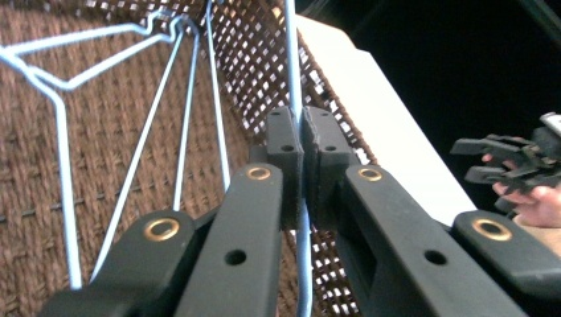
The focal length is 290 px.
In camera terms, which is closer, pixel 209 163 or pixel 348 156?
pixel 348 156

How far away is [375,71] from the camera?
0.720m

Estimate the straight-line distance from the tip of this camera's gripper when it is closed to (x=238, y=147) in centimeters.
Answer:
19.4

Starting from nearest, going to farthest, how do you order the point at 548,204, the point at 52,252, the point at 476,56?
1. the point at 52,252
2. the point at 548,204
3. the point at 476,56

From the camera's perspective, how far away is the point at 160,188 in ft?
0.729

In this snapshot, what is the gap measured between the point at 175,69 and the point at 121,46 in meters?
0.051

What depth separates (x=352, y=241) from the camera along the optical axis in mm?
81

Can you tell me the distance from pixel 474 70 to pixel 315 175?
4.984 ft

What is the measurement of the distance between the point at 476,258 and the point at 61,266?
201 millimetres

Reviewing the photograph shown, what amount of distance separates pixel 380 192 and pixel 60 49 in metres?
0.275

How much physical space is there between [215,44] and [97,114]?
0.516ft

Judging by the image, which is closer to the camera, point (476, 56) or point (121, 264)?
point (121, 264)

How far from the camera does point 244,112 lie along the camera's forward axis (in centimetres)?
30.6

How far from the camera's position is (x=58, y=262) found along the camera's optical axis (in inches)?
6.43

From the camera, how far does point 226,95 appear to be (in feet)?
1.055

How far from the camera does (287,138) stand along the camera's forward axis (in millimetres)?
98

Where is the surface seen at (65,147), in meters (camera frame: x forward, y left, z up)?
(0.196, 0.148, 0.008)

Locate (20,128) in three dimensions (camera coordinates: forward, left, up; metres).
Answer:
(0.185, 0.169, 0.020)

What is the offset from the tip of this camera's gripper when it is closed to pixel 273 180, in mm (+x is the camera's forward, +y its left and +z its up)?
(-31, 7, -10)

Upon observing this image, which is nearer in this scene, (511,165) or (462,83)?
(511,165)

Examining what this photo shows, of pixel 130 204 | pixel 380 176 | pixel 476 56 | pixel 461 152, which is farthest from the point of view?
pixel 476 56

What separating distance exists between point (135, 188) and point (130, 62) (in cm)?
12.8

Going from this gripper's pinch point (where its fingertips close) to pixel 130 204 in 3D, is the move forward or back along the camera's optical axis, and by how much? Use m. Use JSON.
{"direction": "forward", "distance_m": 0.095}

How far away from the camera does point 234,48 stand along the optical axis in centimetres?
30.3

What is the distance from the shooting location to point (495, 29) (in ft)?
3.968

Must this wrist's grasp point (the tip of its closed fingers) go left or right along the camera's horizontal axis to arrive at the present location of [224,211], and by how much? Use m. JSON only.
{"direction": "left", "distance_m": 0.017}

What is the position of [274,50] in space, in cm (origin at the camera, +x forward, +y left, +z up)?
(26.5, 0.6, 10.0)
